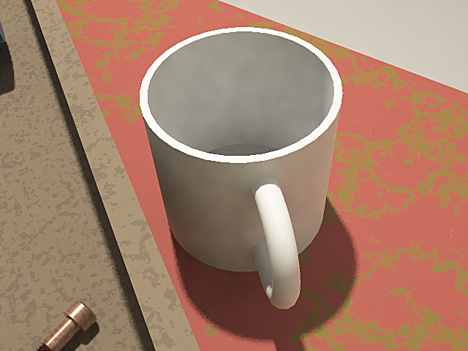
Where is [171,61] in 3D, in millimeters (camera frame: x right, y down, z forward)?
(-27, -49, 222)

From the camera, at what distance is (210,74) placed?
0.242 meters

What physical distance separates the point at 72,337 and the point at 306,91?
146mm

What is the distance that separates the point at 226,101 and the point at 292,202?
0.248 ft

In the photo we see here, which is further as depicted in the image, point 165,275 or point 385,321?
point 385,321

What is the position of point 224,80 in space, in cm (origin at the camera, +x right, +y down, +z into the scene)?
(-0.5, -4.5, 24.8)

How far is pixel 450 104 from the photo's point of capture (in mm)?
302

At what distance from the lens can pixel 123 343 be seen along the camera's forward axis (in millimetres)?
215

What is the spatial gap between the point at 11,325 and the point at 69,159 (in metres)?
0.094

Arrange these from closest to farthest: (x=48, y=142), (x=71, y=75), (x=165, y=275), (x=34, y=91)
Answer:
(x=165, y=275) → (x=71, y=75) → (x=48, y=142) → (x=34, y=91)

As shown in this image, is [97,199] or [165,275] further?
[97,199]

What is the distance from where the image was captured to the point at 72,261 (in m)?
0.241

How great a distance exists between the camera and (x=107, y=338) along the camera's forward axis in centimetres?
21.7

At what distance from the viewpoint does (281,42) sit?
0.226 metres

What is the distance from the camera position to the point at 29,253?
24.5cm

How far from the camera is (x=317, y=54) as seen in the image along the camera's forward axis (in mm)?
215

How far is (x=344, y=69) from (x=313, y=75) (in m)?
0.109

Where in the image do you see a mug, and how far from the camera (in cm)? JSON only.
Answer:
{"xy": [244, 117], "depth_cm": 26.7}
